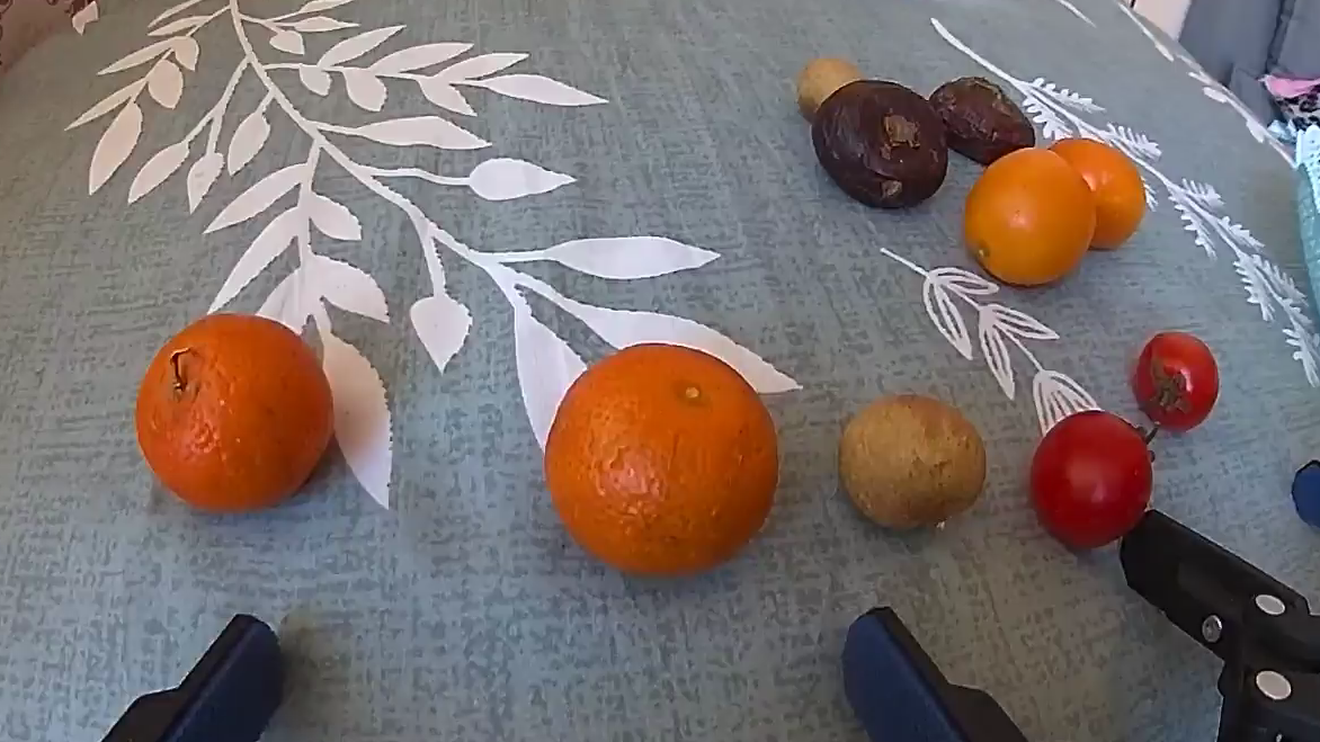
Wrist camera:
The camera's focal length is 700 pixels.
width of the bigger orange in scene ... 3.8 centimetres
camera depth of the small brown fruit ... 11.0 centimetres
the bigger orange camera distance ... 10.1 centimetres
